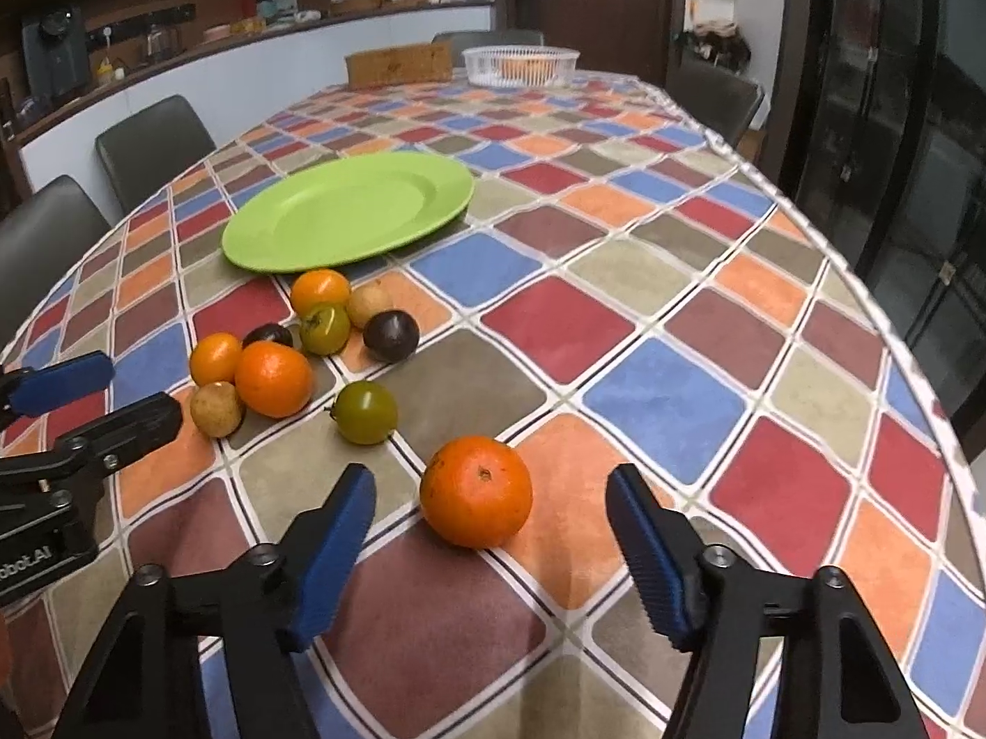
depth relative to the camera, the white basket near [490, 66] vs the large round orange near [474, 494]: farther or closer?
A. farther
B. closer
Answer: A.
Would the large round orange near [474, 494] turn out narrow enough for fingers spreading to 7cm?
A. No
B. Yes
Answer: B.
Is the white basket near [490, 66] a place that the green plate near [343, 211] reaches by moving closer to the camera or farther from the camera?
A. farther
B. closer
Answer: A.
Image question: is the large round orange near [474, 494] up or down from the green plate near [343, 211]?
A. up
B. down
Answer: B.
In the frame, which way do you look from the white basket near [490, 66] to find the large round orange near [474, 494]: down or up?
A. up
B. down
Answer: B.
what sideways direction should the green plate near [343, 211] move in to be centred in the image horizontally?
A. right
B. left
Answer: A.
